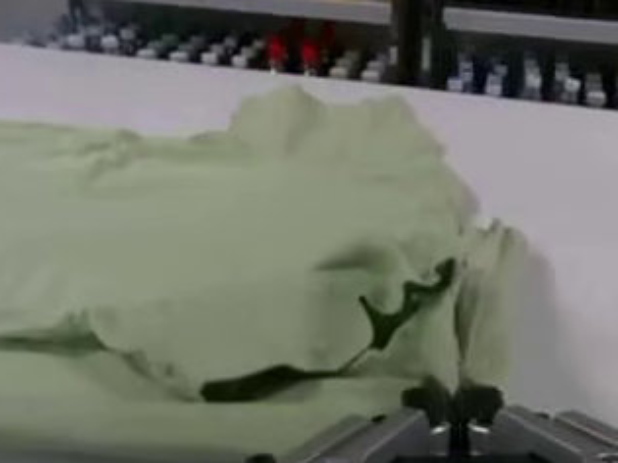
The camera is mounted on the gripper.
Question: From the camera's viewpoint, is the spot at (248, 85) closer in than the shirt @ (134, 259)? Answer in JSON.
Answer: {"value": false}

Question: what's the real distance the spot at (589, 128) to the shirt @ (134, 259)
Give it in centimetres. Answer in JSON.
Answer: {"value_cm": 41.8}

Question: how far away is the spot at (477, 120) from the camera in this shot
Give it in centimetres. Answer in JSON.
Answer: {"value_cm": 59.3}

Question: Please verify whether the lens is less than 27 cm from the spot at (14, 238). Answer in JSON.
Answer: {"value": false}

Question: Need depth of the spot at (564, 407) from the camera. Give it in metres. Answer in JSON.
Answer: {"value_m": 0.293}

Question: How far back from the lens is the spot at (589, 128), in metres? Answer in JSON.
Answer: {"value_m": 0.577}

